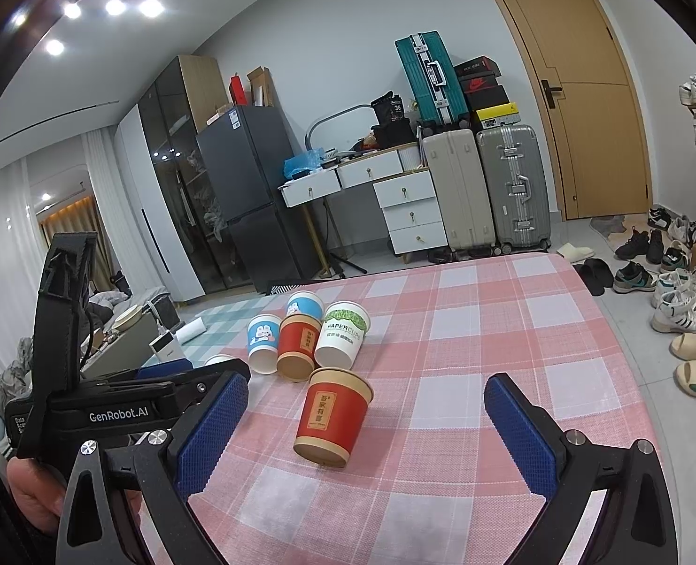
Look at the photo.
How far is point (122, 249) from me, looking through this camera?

2.56 m

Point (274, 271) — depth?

2.24 m

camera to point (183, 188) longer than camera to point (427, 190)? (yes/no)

yes

